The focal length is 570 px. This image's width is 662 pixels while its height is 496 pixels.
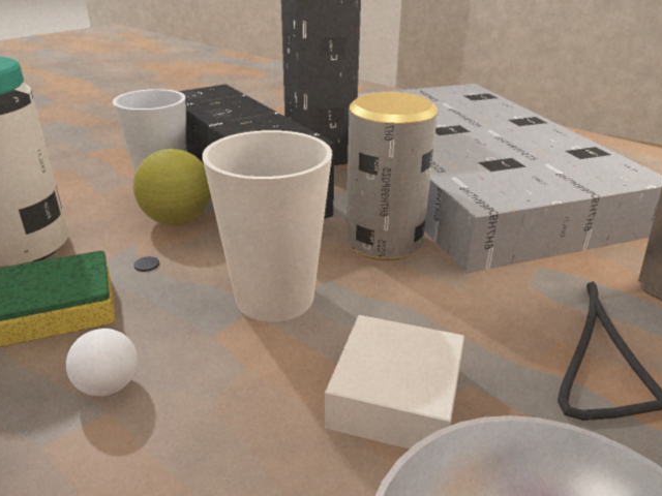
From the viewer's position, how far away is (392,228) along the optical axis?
1.463 ft

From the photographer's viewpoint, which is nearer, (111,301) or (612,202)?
(111,301)

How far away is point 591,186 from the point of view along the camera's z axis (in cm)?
47.2

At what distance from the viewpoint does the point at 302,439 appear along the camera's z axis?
310mm

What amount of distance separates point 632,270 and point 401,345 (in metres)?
0.24

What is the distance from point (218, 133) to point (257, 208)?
198mm

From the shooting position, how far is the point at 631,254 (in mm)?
478

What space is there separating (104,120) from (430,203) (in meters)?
0.49

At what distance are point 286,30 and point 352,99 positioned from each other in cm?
9.9

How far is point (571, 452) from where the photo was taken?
26.3 cm

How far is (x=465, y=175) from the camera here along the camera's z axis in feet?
1.60

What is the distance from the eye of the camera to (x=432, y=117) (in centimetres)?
41.4

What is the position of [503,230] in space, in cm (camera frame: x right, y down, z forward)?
(13.3, -1.3, 44.0)

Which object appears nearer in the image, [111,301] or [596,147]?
[111,301]

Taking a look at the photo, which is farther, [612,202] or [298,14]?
[298,14]

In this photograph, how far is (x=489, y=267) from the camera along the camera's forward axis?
45.5 cm

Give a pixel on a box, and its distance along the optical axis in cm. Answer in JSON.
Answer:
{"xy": [393, 382], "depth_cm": 30.7}

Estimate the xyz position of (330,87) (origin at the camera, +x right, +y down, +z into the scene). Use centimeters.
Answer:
(-0.1, -16.5, 58.6)

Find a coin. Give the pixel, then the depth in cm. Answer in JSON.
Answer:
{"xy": [146, 264], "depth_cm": 45.4}
